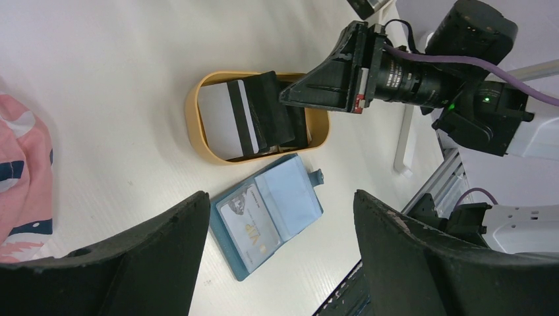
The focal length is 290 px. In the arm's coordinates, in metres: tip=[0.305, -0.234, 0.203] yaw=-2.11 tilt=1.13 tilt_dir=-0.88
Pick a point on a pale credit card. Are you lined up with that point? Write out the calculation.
Pale credit card: pixel (245, 215)
Where the gripper would land if lowered straight down: (176, 197)
Offset right in the picture ≈ 0.080 m
Offset up in the picture ≈ -0.021 m
Picture right, in the arm's axes = (cos(yaw), sin(yaw)) = (cos(-2.11), sin(-2.11)) = (-0.513, -0.858)
Picture up, in the arm's axes = (-sin(yaw), cos(yaw)) = (0.858, -0.513)
Move = offset right × picture right + offset up × picture up = 0.080 × (-0.513, -0.858) + (-0.021) × (0.858, -0.513) = (-0.059, -0.058) m
New position = tip + move = (0.305, -0.234) + (-0.059, -0.058) = (0.246, -0.292) m
Distance to move = √((-0.059)² + (-0.058)²) = 0.083 m
Lined up (within 0.02 m)? 0.083 ≥ 0.02, so no
